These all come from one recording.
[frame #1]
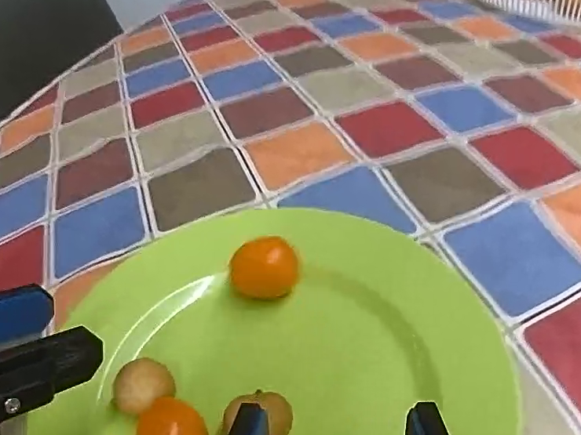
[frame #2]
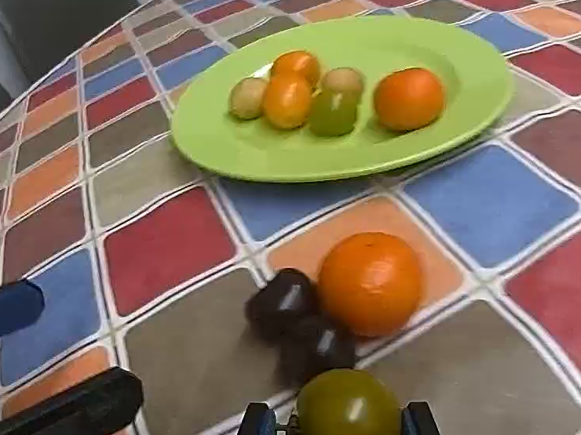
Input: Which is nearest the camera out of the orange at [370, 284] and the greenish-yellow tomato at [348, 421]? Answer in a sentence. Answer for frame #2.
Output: The nearer one is the greenish-yellow tomato.
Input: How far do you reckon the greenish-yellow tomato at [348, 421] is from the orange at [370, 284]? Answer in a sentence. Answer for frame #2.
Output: That's roughly 64 mm.
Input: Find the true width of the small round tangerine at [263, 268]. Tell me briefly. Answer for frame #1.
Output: Just about 35 mm.
